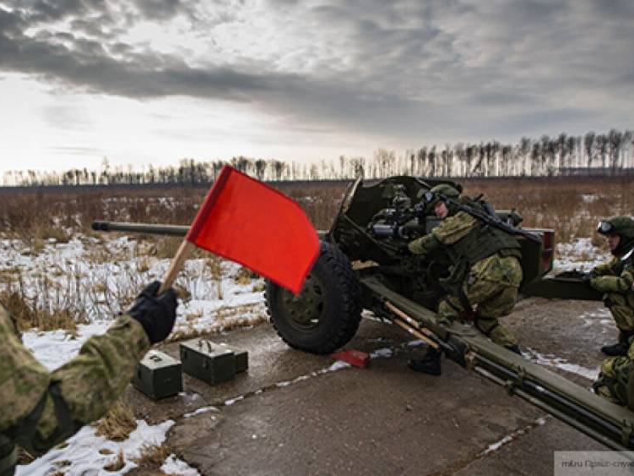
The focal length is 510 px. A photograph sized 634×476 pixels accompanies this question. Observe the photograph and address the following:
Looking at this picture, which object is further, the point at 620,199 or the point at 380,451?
the point at 620,199

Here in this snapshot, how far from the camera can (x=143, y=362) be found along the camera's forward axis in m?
3.84

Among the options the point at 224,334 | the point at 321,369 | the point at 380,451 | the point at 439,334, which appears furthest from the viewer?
the point at 224,334

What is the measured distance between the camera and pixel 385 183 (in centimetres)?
535

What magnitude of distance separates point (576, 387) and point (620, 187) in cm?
3594

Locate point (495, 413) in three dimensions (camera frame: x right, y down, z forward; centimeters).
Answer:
(127, 125, 367)

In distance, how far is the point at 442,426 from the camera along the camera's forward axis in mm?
3440

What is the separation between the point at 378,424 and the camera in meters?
3.46

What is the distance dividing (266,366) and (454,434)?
177cm

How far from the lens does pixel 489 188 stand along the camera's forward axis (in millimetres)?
35539

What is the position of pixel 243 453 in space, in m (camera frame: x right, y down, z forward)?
(-0.45, 1.31, 3.08)

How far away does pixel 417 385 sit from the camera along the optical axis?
163 inches

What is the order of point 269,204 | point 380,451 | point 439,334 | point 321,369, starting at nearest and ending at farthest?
point 269,204 → point 380,451 → point 439,334 → point 321,369

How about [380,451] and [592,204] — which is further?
[592,204]

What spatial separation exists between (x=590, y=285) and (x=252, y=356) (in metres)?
3.23

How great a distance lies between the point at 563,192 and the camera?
2677cm

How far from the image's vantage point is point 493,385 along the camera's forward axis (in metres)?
4.12

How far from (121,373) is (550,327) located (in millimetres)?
5418

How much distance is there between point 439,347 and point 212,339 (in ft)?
8.41

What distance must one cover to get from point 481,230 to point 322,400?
78.3 inches

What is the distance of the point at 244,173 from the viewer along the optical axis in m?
2.01

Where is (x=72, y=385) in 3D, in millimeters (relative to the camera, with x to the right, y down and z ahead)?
(-679, 407, 1401)

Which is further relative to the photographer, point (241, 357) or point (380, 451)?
point (241, 357)
